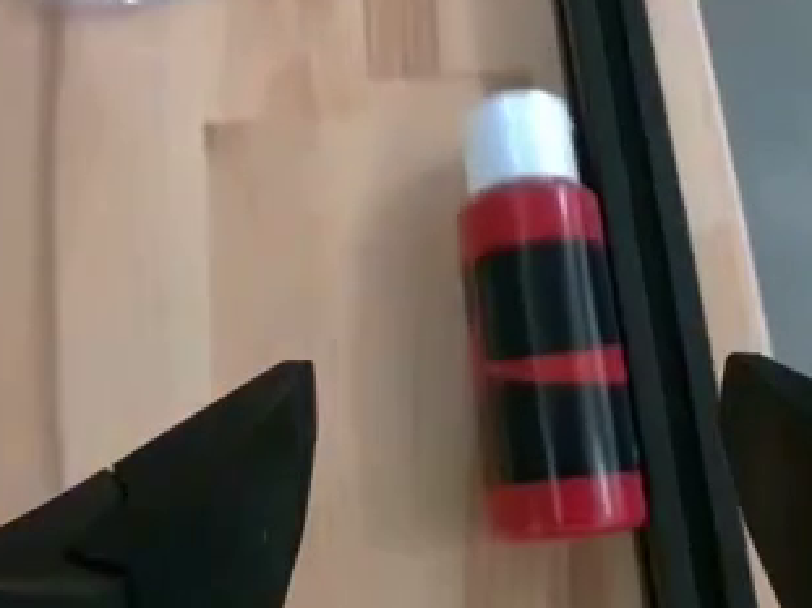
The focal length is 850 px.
Give me a length estimate for the red paint bottle.
Answer:
9.8 centimeters
I need the width of the red paint bottle.
Answer:
3.1 centimeters
